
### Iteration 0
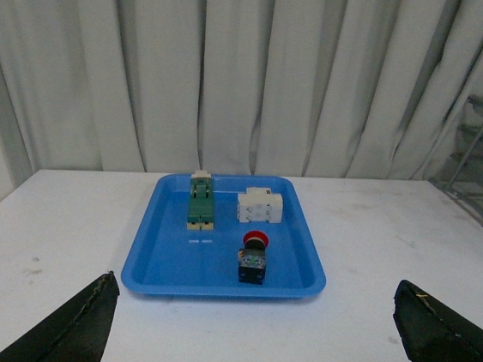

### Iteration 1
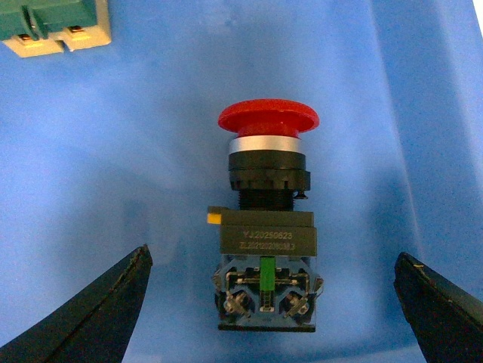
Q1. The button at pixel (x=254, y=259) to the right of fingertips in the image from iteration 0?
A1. yep

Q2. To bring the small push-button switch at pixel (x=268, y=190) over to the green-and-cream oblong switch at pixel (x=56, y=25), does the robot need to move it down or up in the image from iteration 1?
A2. up

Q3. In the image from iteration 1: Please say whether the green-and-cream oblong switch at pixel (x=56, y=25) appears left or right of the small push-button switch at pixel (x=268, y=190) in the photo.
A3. left

